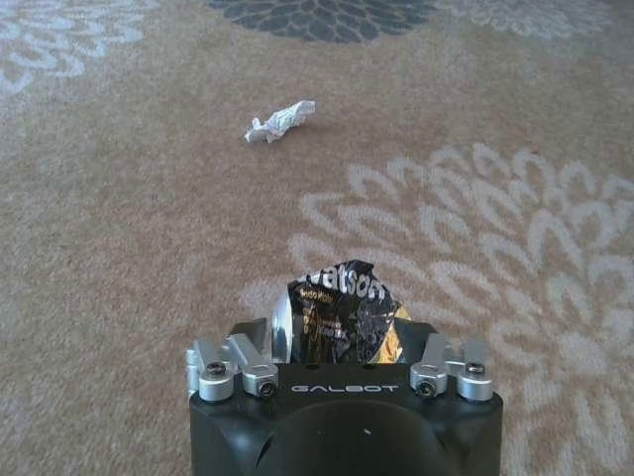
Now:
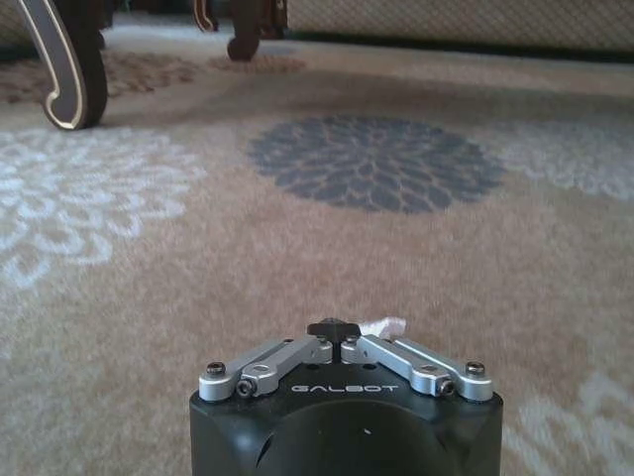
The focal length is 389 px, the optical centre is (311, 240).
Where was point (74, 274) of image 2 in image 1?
[56, 83]
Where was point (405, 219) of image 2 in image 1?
[335, 47]
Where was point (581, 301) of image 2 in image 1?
[456, 106]
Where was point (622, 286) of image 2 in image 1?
[491, 97]
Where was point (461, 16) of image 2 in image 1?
out of view
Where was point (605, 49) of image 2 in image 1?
out of view
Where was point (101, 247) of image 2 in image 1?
[73, 64]
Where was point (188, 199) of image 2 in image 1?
[144, 27]
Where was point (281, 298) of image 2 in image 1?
[229, 101]
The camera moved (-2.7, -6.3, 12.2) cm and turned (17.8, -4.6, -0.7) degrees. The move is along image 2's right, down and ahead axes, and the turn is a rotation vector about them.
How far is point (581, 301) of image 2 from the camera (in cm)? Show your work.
Same point in image 1: (456, 106)
Lens distortion: small
Without the rotation = (456, 106) rotated by (-17.8, 4.6, 0.7) degrees = (485, 232)
Parallax in x = 485 - 581 = -96 px
Pixels from centre = 485 - 311 = 174 px
Depth = (focal length · move right - pixels from centre · move ahead) / parallax = (389 · (-2.7) - 174 · 12.2) / (-96) = (-1050.3 - 2122.8) / (-96) = -3173.1 / (-96) = 33.1 cm
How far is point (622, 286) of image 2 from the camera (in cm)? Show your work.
Same point in image 1: (491, 97)
Lens distortion: small
Without the rotation = (491, 97) rotated by (-17.8, 4.6, 0.7) degrees = (519, 223)
Parallax in x = 519 - 622 = -103 px
Pixels from centre = 519 - 311 = 208 px
Depth = (focal length · move right - pixels from centre · move ahead) / parallax = (389 · (-2.7) - 208 · 12.2) / (-103) = (-1050.3 - 2537.6) / (-103) = -3587.9 / (-103) = 34.8 cm
